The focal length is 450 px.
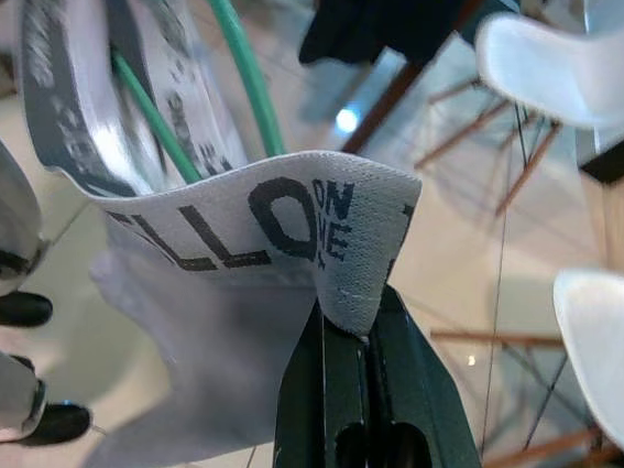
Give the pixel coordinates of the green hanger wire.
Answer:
(241, 68)

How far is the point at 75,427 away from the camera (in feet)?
2.595

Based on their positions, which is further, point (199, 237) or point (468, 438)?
point (199, 237)

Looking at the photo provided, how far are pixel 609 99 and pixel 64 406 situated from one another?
4.389 feet

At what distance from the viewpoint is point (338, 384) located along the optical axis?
0.070 m

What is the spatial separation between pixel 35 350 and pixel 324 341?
0.942 m

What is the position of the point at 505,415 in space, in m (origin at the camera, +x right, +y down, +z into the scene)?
(0.464, 0.435, 1.061)

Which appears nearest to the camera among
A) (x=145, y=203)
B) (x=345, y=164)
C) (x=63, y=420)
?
(x=345, y=164)

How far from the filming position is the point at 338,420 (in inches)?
2.63

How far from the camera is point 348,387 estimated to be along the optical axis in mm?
70

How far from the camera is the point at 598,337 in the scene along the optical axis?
81.3cm

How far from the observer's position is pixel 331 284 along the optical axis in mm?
73

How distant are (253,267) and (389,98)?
890 millimetres

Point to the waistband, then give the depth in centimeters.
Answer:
[261,215], 8.6 centimeters

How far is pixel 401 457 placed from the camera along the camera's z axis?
0.066 metres

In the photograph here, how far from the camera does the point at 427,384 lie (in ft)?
0.228

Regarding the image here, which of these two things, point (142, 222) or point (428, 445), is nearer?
point (428, 445)

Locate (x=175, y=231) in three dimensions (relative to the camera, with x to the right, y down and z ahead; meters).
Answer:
(-0.030, 0.000, 0.099)
